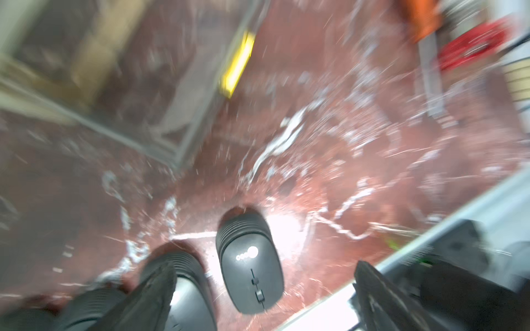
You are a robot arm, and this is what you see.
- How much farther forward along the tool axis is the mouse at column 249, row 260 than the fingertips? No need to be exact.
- Approx. 6 centimeters.
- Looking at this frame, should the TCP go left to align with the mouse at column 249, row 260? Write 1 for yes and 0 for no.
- 1
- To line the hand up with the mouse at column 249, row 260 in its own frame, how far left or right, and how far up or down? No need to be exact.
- 1 centimeter left, 7 centimeters down.
